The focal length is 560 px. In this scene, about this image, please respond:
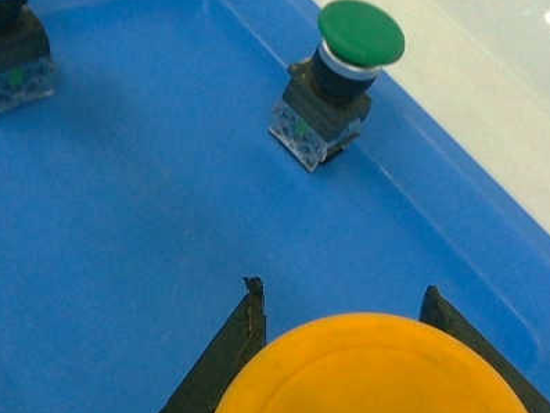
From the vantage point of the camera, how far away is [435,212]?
0.274 meters

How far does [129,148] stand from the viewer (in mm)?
252

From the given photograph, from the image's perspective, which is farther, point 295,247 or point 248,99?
point 248,99

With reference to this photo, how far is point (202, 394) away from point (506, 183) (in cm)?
28.7

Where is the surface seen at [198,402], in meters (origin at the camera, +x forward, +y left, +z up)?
(0.072, 0.010, -0.025)

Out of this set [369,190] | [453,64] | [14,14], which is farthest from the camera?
[453,64]

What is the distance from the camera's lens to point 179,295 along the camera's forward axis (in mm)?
220

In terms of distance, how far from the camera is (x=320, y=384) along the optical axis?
6.4 centimetres

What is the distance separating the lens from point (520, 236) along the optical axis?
25.3 cm

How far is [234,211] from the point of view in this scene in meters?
0.250

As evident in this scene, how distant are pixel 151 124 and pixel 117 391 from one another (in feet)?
0.407

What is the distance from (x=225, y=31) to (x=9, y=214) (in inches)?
6.31

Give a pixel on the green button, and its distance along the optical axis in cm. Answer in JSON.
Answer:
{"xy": [359, 35], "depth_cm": 22.0}

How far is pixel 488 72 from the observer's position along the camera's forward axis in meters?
0.382

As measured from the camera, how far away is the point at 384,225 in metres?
0.270

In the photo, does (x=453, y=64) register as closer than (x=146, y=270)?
No

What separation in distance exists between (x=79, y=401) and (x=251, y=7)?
0.226 metres

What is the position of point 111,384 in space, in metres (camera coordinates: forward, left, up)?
(0.194, 0.056, -0.061)
